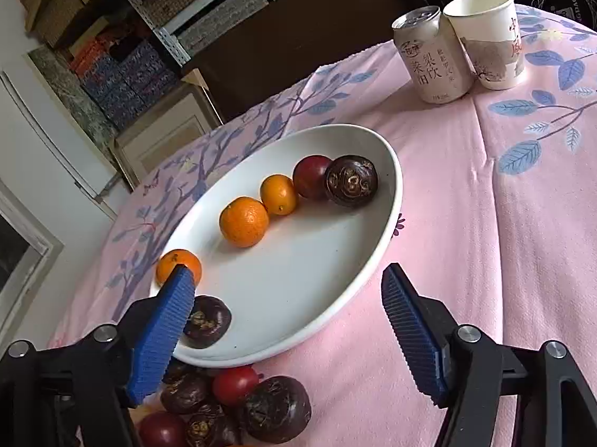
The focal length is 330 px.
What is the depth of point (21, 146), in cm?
108.7
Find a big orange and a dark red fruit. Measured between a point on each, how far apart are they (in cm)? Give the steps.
Big orange: at (244, 221), depth ~ 28.2 cm
Dark red fruit: at (309, 174), depth ~ 27.4 cm
Offset across the image ~ 6.9 cm
Depth offset = 28.2 - 27.4 = 0.8 cm
Straight-line distance = sqrt(offset across the image**2 + depth offset**2) = sqrt(6.9**2 + 0.8**2) = 6.9 cm
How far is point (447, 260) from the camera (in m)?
0.182
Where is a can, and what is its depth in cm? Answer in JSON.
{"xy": [429, 47], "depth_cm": 26.3}
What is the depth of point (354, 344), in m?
0.180
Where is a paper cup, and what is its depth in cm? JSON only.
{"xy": [482, 18], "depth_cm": 21.0}
